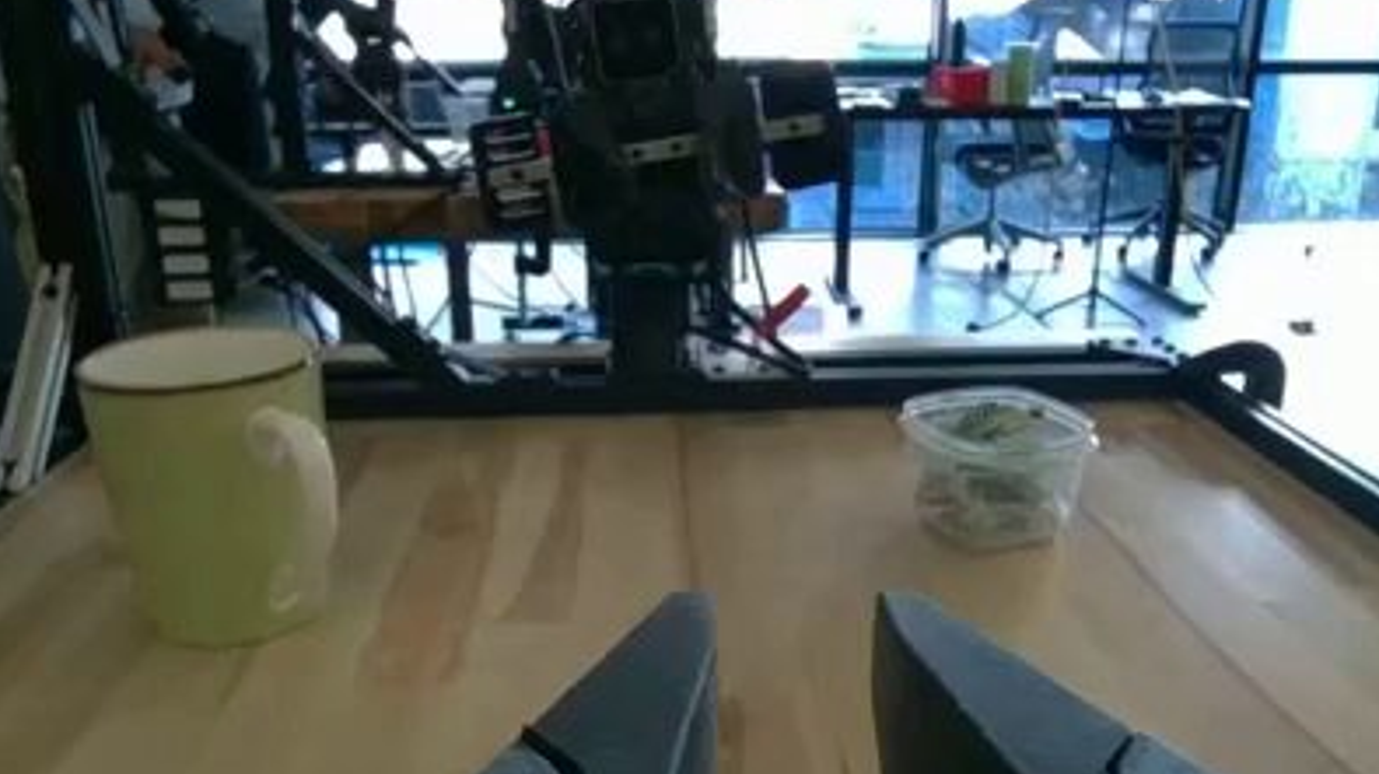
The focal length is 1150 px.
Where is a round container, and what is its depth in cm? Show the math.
Position in the image: (1002, 443)
Opposite edges: (925, 469), (1083, 469)
Apparent size = 1083 − 925 = 158 px
Actual size ≈ 7.5 cm
Distance from the camera = focal length × actual size ÷ apparent size = 1150 × 7.5 ÷ 158 = 54.6 cm
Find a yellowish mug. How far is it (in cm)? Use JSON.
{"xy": [201, 397], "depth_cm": 43.3}
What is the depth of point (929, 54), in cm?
421.8
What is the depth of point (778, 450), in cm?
69.5
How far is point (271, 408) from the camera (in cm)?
44.7
